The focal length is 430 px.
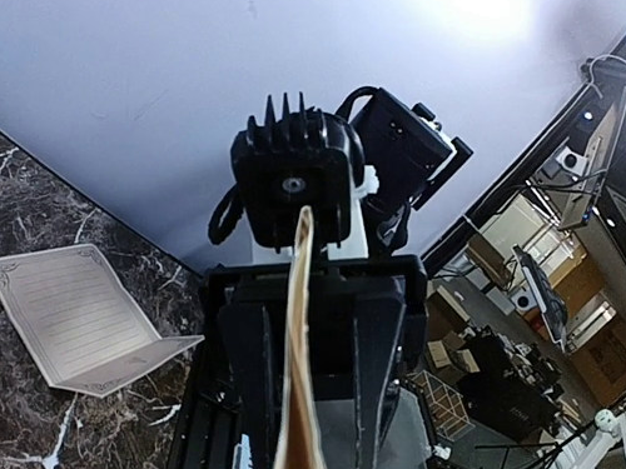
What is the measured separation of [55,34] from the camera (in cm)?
57.4

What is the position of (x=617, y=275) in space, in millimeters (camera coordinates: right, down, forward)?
(4512, 579, 5241)

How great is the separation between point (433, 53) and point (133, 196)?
1.823ft

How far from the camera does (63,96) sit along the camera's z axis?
0.619m

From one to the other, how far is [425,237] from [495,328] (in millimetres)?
3630

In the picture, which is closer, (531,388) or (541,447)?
(531,388)

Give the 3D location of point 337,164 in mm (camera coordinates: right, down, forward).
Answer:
(8, -22, 132)

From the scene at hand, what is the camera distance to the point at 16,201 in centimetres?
49.7

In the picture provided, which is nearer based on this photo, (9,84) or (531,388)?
(9,84)

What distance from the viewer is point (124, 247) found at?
61.0 centimetres

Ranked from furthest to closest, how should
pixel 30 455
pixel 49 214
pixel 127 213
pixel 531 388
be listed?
pixel 531 388
pixel 127 213
pixel 49 214
pixel 30 455

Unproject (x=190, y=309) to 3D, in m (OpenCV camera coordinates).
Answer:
(-0.182, 0.112, 0.618)

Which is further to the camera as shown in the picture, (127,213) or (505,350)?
(505,350)

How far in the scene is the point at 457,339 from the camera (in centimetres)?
353.5

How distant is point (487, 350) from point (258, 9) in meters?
3.466

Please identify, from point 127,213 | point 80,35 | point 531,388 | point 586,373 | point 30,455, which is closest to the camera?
point 30,455

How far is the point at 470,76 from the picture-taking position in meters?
0.637

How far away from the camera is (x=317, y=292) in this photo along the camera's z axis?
0.175 metres

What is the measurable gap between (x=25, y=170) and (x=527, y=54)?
829 millimetres

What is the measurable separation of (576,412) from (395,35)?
5.253 m

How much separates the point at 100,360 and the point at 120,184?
0.362m

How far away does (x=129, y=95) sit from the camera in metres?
0.629

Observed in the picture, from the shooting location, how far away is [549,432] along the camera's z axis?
336.9 centimetres
